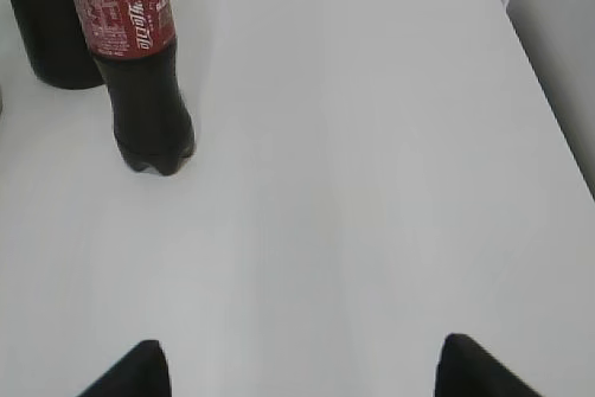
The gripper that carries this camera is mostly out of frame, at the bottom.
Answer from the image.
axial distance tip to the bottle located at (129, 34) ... 0.30 m
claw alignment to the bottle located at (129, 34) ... left: 0.11 m, up: 0.05 m
